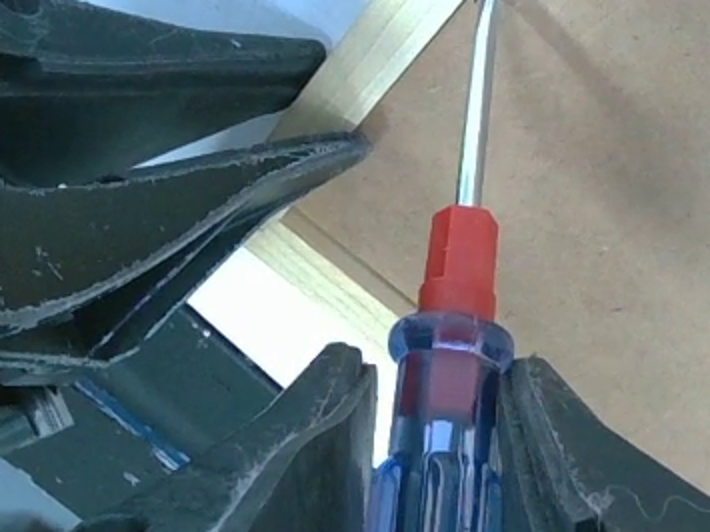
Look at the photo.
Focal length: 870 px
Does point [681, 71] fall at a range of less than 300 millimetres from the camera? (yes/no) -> Yes
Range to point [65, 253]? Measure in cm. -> 13.5 centimetres
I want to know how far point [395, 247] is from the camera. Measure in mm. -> 238 millimetres
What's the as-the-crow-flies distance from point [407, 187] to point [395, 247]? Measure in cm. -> 2.0 centimetres
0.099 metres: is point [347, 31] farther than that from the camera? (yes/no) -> Yes
